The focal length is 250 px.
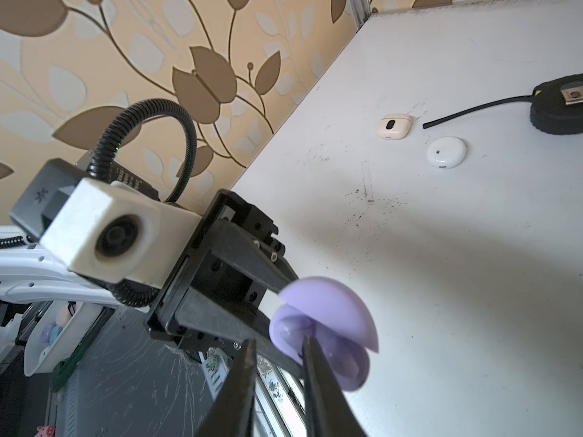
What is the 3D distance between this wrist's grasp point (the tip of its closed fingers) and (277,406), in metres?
0.31

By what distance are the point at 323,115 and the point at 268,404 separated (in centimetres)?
53.7

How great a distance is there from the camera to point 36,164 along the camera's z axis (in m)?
0.45

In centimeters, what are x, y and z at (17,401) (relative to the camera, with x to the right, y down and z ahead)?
(-81.2, 50.5, 70.0)

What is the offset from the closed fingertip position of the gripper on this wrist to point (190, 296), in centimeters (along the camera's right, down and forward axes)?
(-5.4, -0.5, 4.8)

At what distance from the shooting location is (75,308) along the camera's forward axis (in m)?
0.67

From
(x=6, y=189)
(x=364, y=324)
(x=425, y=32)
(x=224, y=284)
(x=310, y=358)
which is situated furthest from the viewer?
(x=425, y=32)

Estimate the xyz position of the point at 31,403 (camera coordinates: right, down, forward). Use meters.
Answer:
(-0.725, 0.481, 0.661)

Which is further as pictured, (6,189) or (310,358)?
(6,189)

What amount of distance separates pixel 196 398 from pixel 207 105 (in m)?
0.57

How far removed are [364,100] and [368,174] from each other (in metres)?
0.19

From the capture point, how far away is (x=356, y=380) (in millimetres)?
111

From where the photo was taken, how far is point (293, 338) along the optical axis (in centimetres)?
11.5

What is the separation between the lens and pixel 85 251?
0.295ft

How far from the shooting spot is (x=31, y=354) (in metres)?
0.68

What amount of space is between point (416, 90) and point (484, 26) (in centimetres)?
15.9

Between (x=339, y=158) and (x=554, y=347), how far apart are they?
0.37 m

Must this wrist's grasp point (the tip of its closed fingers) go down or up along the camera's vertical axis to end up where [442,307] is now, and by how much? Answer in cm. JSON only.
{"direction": "down", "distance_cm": 5.0}

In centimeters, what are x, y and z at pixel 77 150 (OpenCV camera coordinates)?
(-43.7, -13.0, 47.5)

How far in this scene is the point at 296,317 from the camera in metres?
0.12

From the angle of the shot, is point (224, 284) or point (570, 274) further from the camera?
point (570, 274)

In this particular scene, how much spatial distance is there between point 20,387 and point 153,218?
110.3 cm

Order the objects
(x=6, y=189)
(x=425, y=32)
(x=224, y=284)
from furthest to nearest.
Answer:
1. (x=425, y=32)
2. (x=6, y=189)
3. (x=224, y=284)

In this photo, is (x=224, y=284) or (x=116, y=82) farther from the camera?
(x=116, y=82)

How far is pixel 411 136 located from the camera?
0.43m

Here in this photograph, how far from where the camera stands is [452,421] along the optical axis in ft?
0.85

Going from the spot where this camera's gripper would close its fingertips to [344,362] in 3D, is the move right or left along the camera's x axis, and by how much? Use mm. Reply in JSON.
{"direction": "right", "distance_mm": 29}
